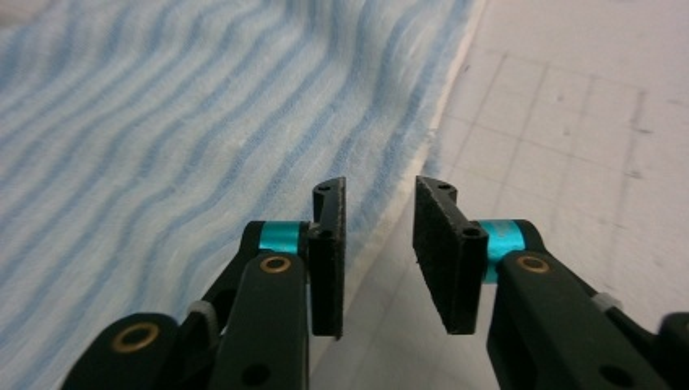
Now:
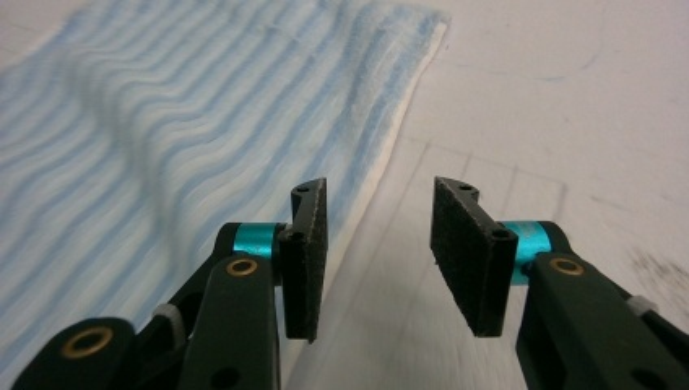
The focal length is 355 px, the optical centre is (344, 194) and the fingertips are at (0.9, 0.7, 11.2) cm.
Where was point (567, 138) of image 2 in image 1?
[643, 51]
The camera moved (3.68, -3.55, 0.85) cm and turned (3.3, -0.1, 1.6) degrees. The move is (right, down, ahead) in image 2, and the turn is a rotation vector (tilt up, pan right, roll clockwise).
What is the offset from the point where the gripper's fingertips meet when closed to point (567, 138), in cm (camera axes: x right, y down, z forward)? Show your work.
Match in image 1: (643, 51)
Lens distortion: small
Without the rotation = (643, 51) rotated by (-3.3, 0.1, -1.6) degrees = (634, 66)
Disparity in y = 66 − 138 = -72 px
Pixels from centre = 66 − 194 = -128 px
Depth = (focal length × move down − pixels from centre × move ahead) ÷ disparity = (355 × (-3.55) − (-128) × 0.85) ÷ (-72) = (-1260.25 − (-108.8)) ÷ (-72) = -1151.45 ÷ (-72) = 16.0 cm
Right of the camera ≈ 10.2 cm
Down from the camera ≈ -2.5 cm
From the fingertips = (right, down, depth) − fingertips = (10.2, -2.5, 16.0) − (0.9, 0.7, 11.2) = (9.3, -3.2, 4.8) cm
Between the fingers? no
